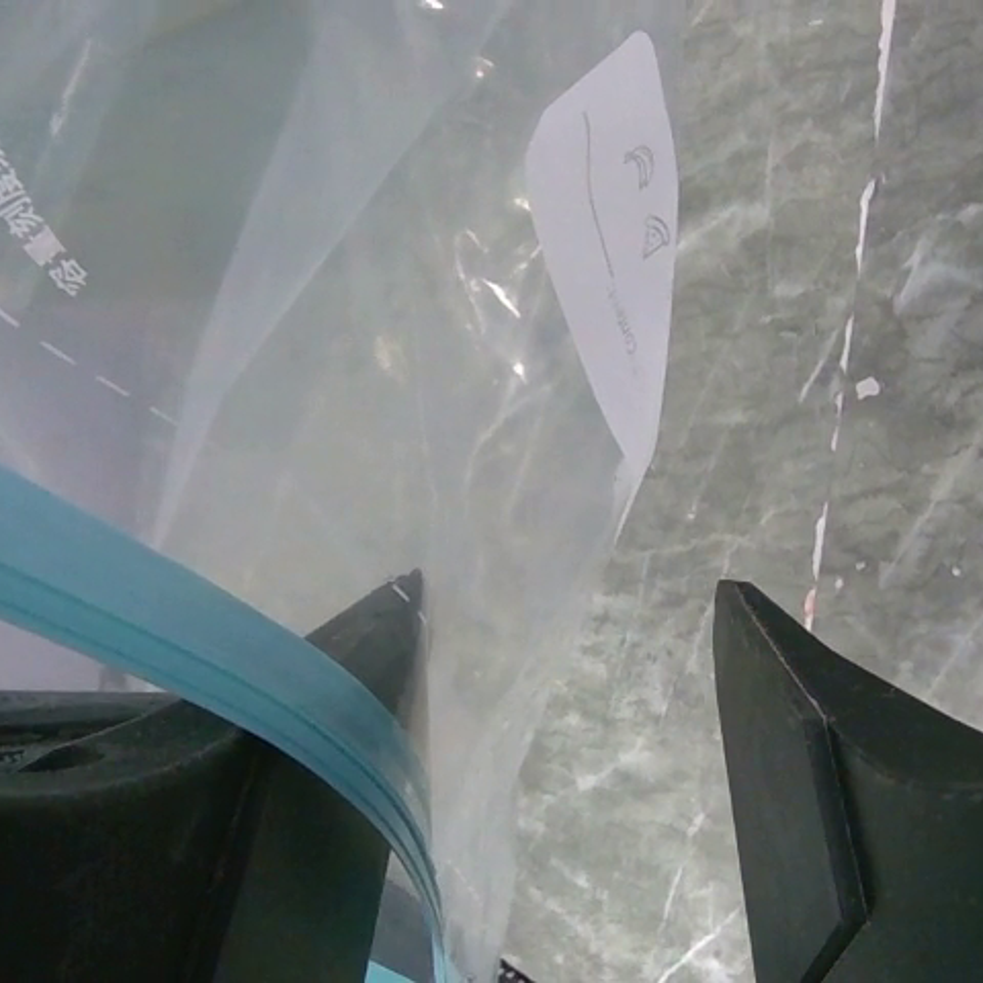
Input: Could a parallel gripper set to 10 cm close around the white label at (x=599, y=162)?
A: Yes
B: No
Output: A
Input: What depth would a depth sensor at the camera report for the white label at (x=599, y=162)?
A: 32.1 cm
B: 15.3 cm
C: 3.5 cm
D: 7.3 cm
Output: A
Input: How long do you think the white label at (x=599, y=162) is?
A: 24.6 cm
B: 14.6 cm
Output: B
